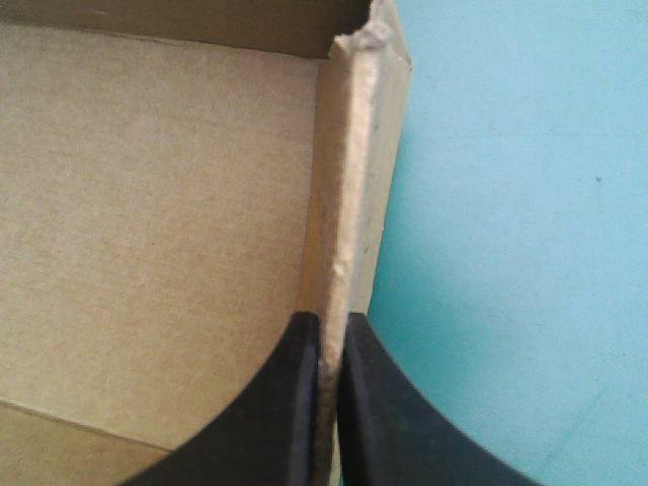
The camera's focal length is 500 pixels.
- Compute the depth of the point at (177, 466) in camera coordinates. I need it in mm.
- 62 millimeters
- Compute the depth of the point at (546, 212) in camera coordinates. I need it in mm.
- 200 millimeters
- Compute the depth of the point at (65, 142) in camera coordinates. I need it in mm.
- 212 millimeters
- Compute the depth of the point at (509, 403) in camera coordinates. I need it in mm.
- 201 millimeters
